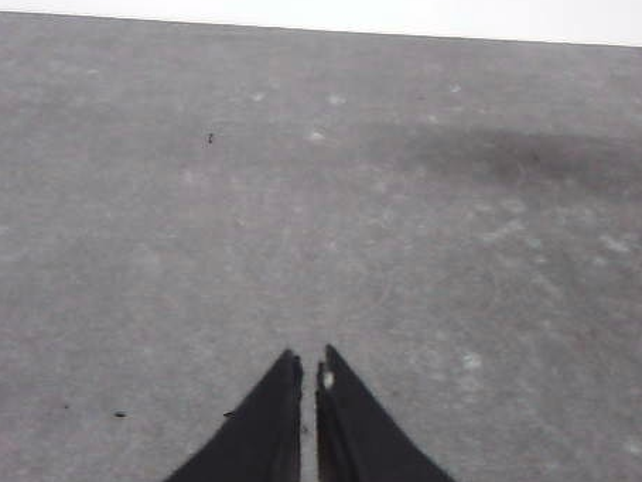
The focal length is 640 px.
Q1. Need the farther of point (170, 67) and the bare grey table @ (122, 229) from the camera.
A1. point (170, 67)

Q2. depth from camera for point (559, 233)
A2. around 38.7 cm

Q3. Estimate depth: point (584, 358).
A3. around 30.0 cm

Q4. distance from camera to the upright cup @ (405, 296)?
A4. upright cup not found

